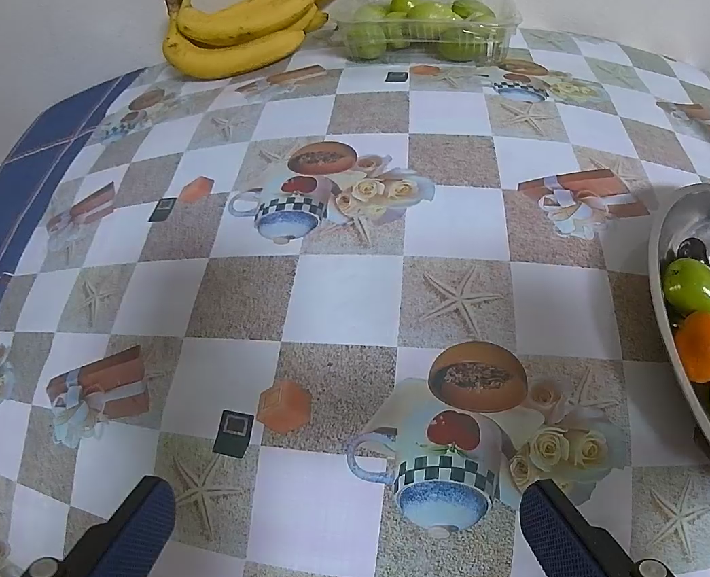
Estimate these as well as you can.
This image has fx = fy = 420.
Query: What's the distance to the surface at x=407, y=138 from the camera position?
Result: Approximately 12.5 inches.
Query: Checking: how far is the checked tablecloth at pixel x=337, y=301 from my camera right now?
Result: Approximately 9.7 inches.
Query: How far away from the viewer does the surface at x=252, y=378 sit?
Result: Approximately 9.0 inches.
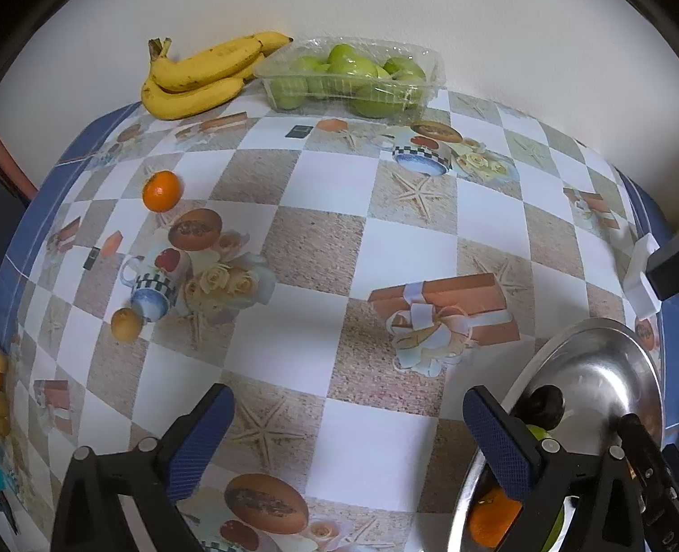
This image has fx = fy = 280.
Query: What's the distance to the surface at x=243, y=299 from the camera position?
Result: Approximately 6.7 inches.
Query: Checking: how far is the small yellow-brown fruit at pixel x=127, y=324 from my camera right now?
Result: Approximately 5.8 inches.
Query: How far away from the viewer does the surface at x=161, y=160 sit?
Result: Approximately 9.5 inches.
